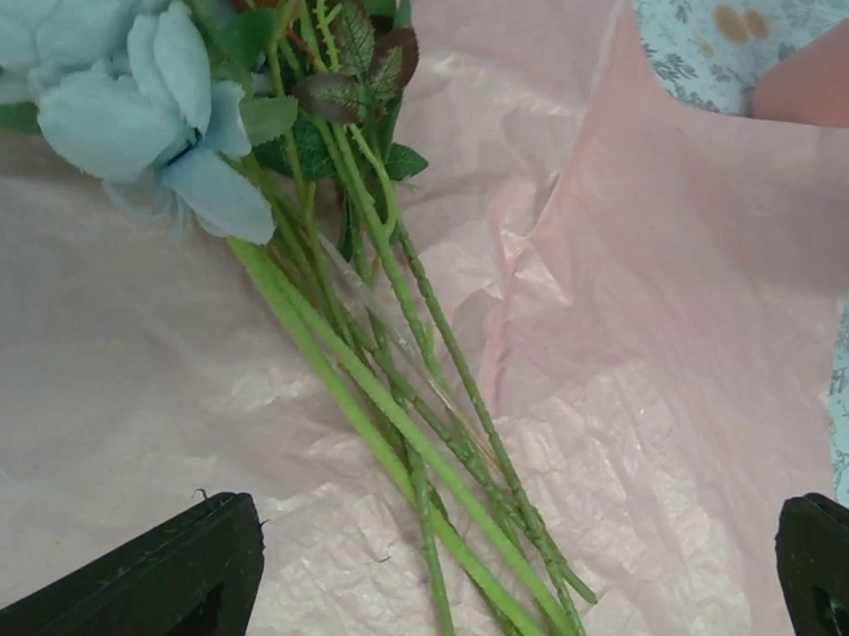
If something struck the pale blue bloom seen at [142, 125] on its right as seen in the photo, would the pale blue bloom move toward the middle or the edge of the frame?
The edge.
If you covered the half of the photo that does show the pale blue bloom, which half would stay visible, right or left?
Right.
